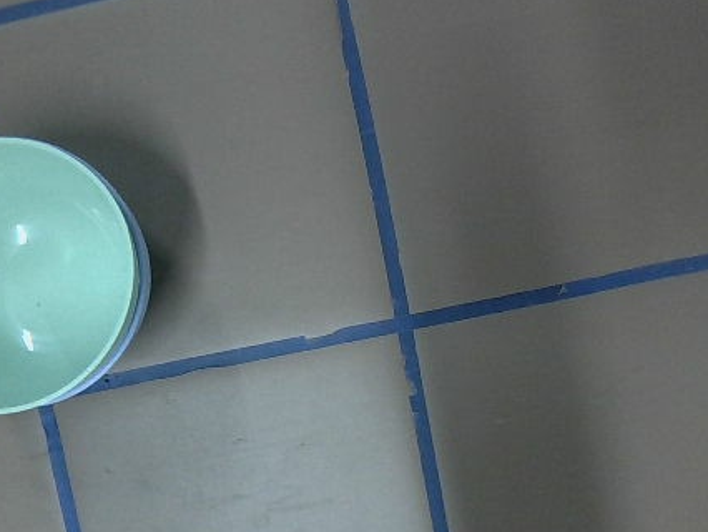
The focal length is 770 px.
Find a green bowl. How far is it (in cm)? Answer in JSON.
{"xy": [4, 263], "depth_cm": 48.1}
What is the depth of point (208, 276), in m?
0.492
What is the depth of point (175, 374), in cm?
49.9
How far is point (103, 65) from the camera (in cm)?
47.9
